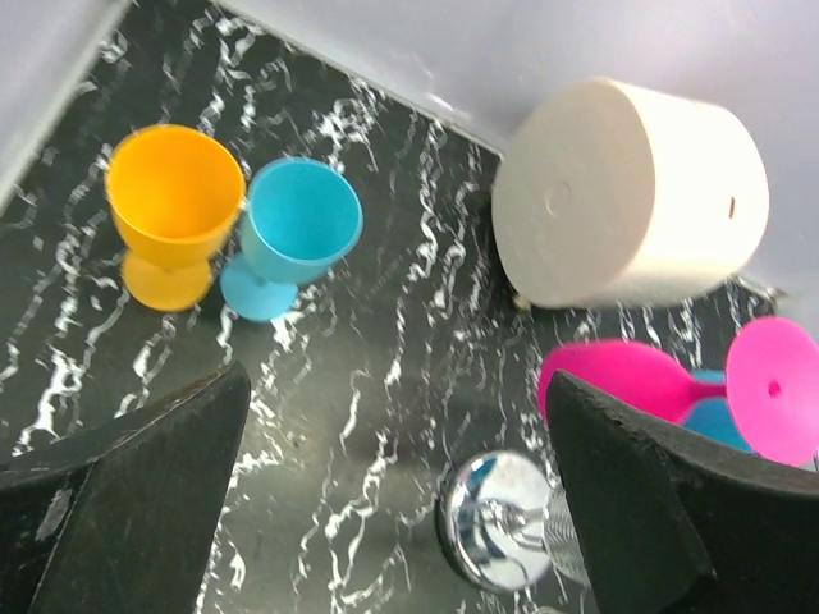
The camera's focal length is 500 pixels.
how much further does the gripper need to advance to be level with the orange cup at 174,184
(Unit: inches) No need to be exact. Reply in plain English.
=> To be level with the orange cup at 174,184, the gripper must still advance 8 inches.
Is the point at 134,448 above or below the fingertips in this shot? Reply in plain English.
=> In the shot, the point at 134,448 is below the fingertips.
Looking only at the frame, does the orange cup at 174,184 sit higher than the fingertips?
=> Yes.
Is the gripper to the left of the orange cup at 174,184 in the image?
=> no
